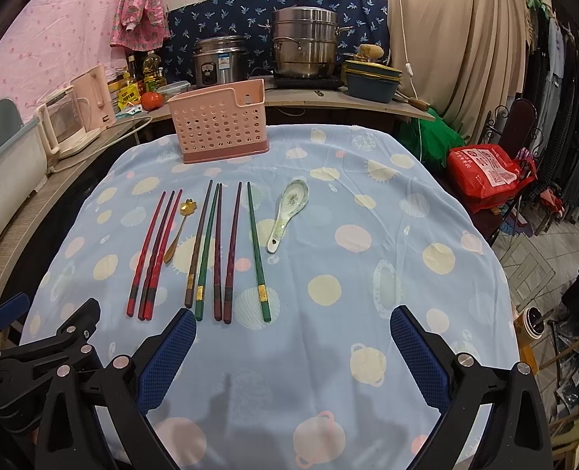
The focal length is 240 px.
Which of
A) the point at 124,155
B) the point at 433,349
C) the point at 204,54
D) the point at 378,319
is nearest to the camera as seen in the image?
the point at 433,349

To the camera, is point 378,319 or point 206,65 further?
point 206,65

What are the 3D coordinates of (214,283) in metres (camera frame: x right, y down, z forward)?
(-0.081, 0.052, 0.249)

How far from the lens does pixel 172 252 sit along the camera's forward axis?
0.930 ft

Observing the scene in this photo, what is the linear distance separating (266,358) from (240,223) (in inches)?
7.30

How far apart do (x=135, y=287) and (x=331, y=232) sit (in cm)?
25.7

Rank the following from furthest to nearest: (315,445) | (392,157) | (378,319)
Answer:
(392,157), (378,319), (315,445)

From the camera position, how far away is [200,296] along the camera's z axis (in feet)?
0.78

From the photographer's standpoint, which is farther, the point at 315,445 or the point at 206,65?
the point at 206,65

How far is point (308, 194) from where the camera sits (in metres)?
0.34

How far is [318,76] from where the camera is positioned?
2.729ft

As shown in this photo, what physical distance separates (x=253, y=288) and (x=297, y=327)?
0.214 ft

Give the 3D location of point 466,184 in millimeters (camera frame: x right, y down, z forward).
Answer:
(724, -218, 780)

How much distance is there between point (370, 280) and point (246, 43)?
1336 mm

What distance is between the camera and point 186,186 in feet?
1.29

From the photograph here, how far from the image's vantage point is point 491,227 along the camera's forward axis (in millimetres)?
766

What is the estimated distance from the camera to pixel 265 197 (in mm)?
360

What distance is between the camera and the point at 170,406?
15.4cm

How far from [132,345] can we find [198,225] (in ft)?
0.60

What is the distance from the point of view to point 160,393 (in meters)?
0.07

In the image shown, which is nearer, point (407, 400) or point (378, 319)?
point (407, 400)

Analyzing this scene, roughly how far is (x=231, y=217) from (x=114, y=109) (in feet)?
3.24

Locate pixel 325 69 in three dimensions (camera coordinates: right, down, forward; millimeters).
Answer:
(144, -689, 821)
